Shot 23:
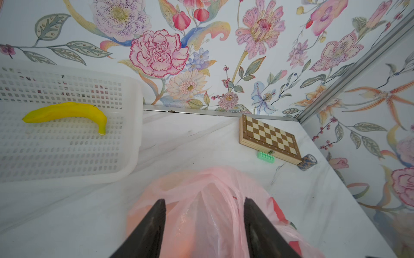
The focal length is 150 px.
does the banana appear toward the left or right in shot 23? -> Left.
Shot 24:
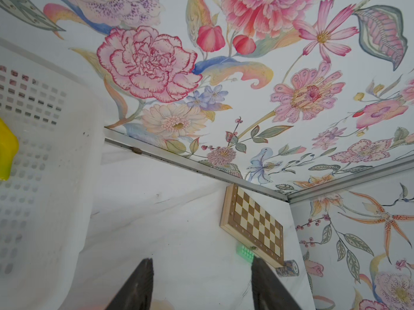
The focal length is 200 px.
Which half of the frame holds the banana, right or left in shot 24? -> Left.
